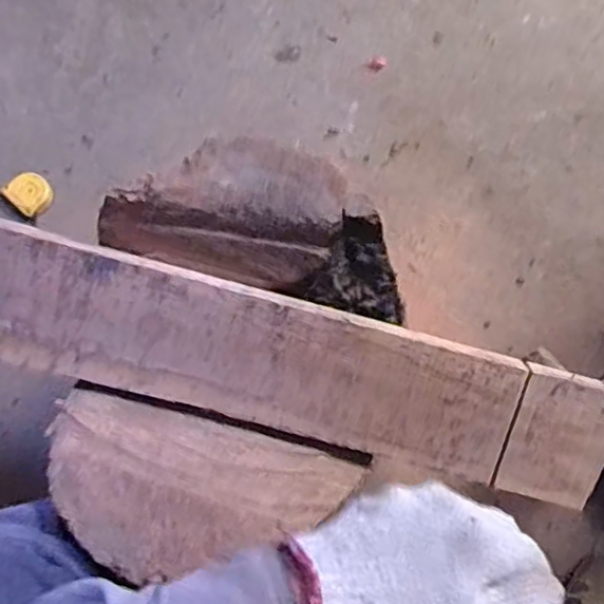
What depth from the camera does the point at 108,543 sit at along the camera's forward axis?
1.620 ft

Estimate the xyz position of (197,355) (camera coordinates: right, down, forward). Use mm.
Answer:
(-85, 47, 558)

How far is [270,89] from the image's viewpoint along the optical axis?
1025 millimetres

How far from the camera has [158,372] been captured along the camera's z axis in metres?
0.569

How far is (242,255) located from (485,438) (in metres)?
0.257

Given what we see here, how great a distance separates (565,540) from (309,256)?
539mm

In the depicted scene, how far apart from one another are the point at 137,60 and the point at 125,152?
153 millimetres

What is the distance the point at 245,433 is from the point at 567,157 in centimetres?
67.6

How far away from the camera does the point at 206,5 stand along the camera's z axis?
42.15 inches

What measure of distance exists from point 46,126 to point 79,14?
7.75 inches

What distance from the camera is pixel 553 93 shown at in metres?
0.989

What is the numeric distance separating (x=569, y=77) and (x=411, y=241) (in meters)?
0.363

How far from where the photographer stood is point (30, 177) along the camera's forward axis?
0.990 m

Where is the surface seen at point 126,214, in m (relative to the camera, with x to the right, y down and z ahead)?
(-0.143, -0.070, 0.568)

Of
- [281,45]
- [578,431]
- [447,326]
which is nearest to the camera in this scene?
[578,431]

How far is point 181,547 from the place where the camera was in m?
0.488

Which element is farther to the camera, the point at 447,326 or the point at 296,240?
the point at 447,326

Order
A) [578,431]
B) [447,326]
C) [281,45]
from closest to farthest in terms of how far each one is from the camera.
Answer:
[578,431] → [447,326] → [281,45]

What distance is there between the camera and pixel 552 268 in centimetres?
91.8

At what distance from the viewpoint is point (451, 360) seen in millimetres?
526

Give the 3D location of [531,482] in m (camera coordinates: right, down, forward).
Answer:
(0.196, 0.153, 0.531)

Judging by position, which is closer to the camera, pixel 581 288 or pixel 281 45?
pixel 581 288
